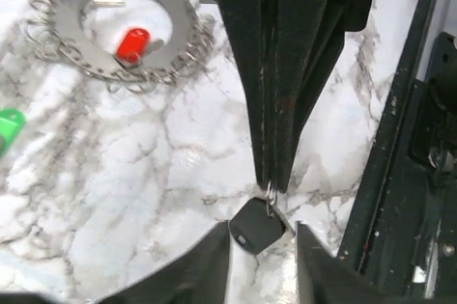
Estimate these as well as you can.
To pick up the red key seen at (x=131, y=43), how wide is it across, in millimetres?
24 millimetres

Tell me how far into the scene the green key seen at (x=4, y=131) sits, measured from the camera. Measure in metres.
0.304 metres

